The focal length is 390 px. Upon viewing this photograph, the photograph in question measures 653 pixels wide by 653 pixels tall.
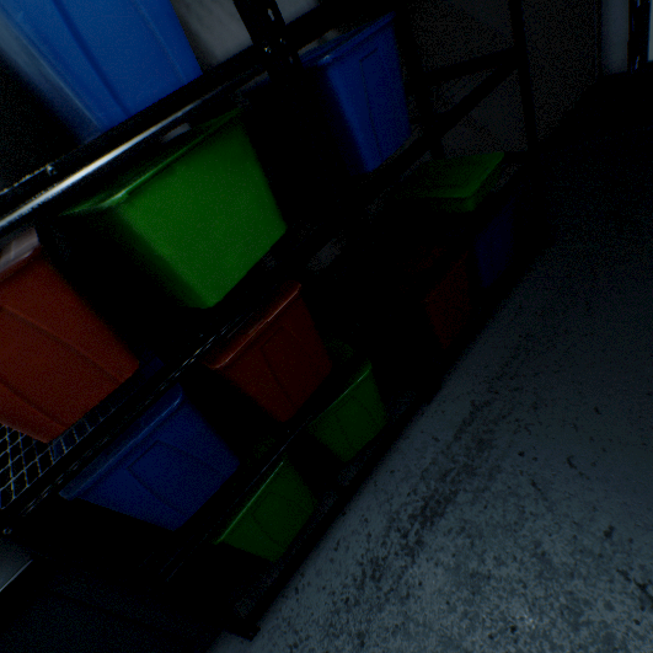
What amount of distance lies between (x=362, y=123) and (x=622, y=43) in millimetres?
3601

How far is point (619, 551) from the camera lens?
1135 millimetres

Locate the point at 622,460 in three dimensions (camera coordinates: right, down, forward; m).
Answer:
(1.02, 0.46, 1.30)

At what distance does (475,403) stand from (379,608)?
87cm

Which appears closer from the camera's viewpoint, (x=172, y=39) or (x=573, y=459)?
(x=172, y=39)

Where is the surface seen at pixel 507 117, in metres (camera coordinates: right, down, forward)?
(1.28, -1.47, 2.74)

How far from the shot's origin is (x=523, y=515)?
4.33ft

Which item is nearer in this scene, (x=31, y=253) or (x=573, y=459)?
(x=31, y=253)

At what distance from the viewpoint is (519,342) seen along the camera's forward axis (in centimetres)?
184

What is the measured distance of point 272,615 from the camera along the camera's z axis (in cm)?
147

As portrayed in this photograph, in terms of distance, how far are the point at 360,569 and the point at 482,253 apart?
1.50 metres

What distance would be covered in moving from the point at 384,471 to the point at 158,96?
151 cm

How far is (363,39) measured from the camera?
1.19 metres

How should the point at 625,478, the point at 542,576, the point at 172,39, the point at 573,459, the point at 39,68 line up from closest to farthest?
the point at 39,68 < the point at 172,39 < the point at 542,576 < the point at 625,478 < the point at 573,459

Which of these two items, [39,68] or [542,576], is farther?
[542,576]

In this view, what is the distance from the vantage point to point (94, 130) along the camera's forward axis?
0.91 meters

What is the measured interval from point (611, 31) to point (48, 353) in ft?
15.2

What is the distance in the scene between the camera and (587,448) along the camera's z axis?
4.52 feet

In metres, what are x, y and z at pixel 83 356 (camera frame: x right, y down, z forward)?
(-0.58, 0.07, 0.97)

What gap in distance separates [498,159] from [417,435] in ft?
4.39

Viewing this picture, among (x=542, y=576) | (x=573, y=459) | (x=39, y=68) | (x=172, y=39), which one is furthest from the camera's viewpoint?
(x=573, y=459)

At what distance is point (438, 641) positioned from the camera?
1.18 meters

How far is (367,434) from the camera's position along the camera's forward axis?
5.53ft
